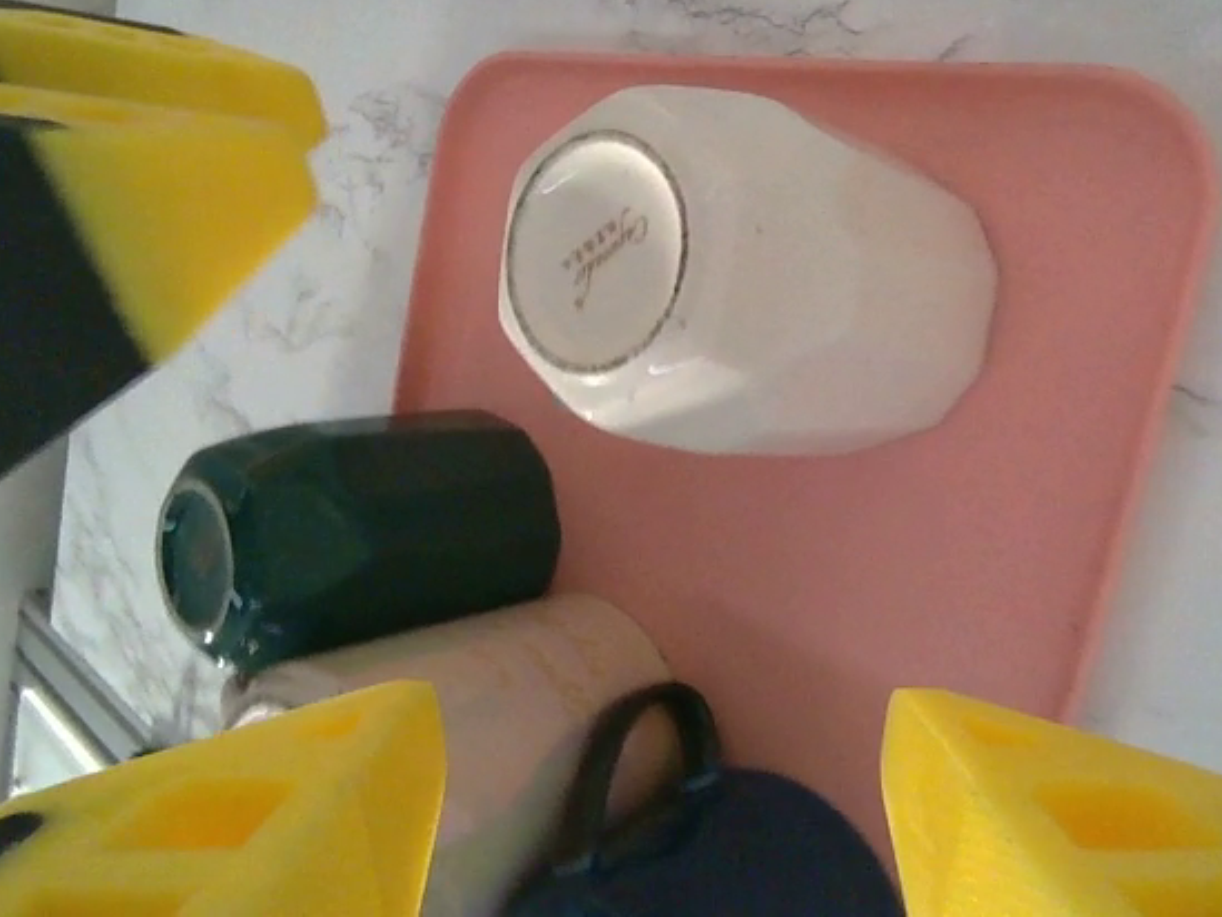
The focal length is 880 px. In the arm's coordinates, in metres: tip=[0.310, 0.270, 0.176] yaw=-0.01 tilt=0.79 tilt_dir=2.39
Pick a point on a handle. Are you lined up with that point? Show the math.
Handle: at (582, 822)
Spot straight below the gripper: (1042, 568)
Offset right in the picture ≈ -0.099 m
Offset up in the picture ≈ -0.066 m
Picture right, in the arm's axes = (cos(yaw), sin(yaw)) = (cos(-0.01), sin(-0.01)) = (1.000, -0.010)
Picture up, in the arm's axes = (-sin(yaw), cos(yaw)) = (0.010, 1.000)
Move = offset right × picture right + offset up × picture up = -0.099 × (1.000, -0.010) + (-0.066) × (0.010, 1.000) = (-0.100, -0.065) m
Goal = tip + move = (0.310, 0.270) + (-0.100, -0.065) = (0.210, 0.205) m
Length of the move = √((-0.100)² + (-0.065)²) = 0.119 m
Lined up (within 0.02 m)? 0.119 ≥ 0.02, so no
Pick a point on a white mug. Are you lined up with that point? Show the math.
White mug: at (731, 281)
Spot straight below the gripper: (1042, 568)
Offset right in the picture ≈ -0.024 m
Offset up in the picture ≈ 0.059 m
Picture right, in the arm's axes = (cos(yaw), sin(yaw)) = (cos(-0.01), sin(-0.01)) = (1.000, -0.010)
Picture up, in the arm's axes = (-sin(yaw), cos(yaw)) = (0.010, 1.000)
Move = offset right × picture right + offset up × picture up = -0.024 × (1.000, -0.010) + 0.059 × (0.010, 1.000) = (-0.023, 0.059) m
Goal = tip + move = (0.310, 0.270) + (-0.023, 0.059) = (0.287, 0.329) m
Length of the move = √((-0.023)² + 0.059²) = 0.063 m
Lined up (within 0.02 m)? 0.063 ≥ 0.02, so no
